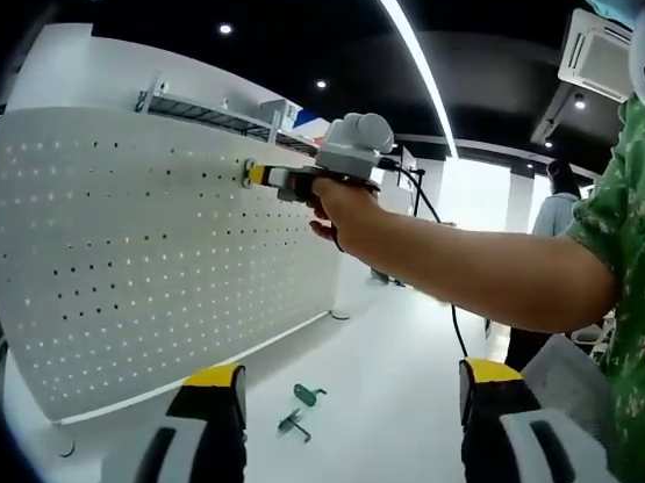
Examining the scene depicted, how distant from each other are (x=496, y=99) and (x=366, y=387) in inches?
156.54

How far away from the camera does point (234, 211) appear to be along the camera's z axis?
34.2 cm

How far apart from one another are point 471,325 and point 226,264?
68.6 cm

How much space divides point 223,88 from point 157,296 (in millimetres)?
3105

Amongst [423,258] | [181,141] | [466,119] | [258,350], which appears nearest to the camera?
[423,258]

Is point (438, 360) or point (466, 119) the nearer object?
point (438, 360)

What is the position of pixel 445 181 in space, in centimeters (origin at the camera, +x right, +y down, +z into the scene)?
(288.8, -145.8, 518.9)

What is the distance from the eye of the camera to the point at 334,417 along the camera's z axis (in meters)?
0.286

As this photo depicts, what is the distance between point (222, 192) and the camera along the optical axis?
1.039 feet

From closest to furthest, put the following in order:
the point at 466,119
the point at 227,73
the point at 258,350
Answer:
the point at 258,350 → the point at 227,73 → the point at 466,119

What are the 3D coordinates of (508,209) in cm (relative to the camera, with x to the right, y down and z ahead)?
(422.5, -79.2, 442.1)

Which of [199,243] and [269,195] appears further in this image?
[269,195]

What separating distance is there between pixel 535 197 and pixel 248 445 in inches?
252.70

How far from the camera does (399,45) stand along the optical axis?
2081mm

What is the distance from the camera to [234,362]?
38.2 cm

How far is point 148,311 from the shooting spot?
0.247 m

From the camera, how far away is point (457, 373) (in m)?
0.391

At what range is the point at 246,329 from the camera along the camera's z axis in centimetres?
40.5

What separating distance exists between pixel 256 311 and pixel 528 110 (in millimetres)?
4217

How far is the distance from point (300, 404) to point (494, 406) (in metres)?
0.327

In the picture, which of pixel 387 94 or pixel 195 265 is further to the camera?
pixel 387 94

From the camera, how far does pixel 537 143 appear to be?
3.045 meters

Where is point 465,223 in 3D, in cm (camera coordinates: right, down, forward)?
(325.0, -44.3, 493.3)
